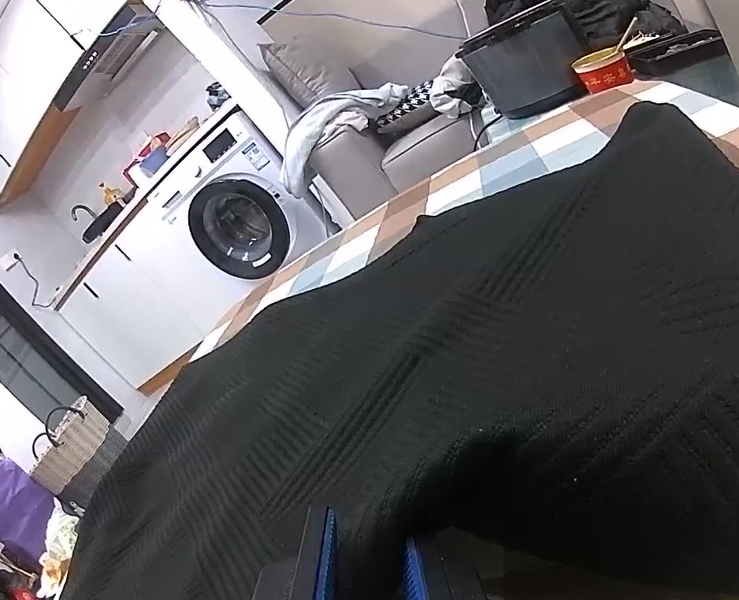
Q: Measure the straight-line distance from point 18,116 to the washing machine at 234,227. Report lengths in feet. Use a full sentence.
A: Point 18,116 and the washing machine at 234,227 are 5.4 ft apart.
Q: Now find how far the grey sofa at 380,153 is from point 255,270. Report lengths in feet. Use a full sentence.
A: In the real scene, point 255,270 and the grey sofa at 380,153 are separated by 2.9 ft, point to point.
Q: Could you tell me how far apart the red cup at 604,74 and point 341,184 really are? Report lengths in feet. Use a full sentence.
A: The distance of the red cup at 604,74 from point 341,184 is about 4.0 ft.
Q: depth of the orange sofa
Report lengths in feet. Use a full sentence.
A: This image doesn't seem to have an orange sofa in it.
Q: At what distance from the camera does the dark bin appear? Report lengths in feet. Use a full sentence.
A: The camera is separated from the dark bin by 3.1 ft.
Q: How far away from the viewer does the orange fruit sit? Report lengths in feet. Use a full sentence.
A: There isn't an orange fruit in this view.
